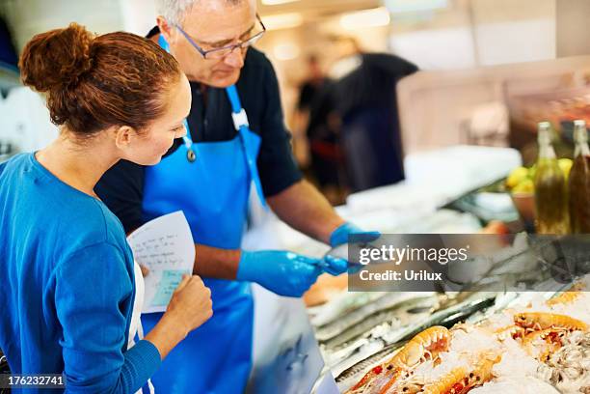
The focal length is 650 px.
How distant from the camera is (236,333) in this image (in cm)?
159

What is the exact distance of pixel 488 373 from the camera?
4.31 feet

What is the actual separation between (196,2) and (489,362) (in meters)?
0.93

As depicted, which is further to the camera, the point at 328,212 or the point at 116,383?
the point at 328,212

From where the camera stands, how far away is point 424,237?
1.44m

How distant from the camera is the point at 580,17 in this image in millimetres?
1396

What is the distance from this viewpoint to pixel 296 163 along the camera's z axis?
1.72 meters

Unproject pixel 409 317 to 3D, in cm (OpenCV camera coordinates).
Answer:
(27, 28, 152)

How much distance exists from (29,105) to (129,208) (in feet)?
1.14

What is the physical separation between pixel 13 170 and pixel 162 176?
34cm

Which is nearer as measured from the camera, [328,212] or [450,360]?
[450,360]

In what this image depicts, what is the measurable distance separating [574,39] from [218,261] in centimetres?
93

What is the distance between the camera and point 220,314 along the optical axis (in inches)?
61.7

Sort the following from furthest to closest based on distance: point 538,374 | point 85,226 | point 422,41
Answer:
point 422,41 → point 538,374 → point 85,226

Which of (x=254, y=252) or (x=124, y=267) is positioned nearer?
(x=124, y=267)

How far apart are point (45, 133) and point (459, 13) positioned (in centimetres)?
98

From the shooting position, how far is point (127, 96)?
102 centimetres

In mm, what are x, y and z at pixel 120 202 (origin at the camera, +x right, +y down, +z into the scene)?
(-357, 11, 1325)

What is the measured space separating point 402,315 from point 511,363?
29 centimetres

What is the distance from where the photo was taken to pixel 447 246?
4.64 ft

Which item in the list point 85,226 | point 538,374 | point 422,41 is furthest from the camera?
point 422,41

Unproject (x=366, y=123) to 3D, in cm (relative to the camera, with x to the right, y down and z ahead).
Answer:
(22, -23, 203)

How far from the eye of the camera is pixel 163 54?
3.53ft
